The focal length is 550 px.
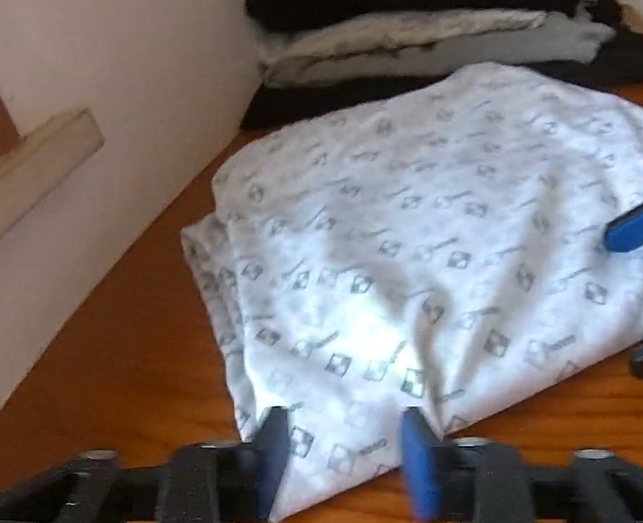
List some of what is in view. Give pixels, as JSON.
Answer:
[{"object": "white patterned garment", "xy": [445, 255]}]

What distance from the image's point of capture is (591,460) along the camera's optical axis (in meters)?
0.09

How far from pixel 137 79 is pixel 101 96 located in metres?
0.04

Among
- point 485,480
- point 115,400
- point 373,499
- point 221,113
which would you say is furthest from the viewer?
point 221,113

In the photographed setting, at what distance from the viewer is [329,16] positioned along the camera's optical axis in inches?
19.85

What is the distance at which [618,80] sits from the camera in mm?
413

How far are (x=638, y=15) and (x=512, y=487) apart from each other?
769mm

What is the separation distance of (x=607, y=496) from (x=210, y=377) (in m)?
0.22

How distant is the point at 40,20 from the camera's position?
31.7 centimetres

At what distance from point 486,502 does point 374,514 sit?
4.79 inches

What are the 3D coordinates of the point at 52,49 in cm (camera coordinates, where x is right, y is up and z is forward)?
(-18.3, 14.5, 33.0)

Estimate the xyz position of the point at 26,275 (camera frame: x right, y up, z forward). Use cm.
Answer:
(-18.3, -0.7, 31.2)

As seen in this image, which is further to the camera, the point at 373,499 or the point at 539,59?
the point at 539,59

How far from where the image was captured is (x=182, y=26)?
1.503 ft

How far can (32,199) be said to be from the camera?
1.009ft

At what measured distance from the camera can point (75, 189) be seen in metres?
0.35

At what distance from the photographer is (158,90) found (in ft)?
1.42

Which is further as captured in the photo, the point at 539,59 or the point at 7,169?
the point at 539,59
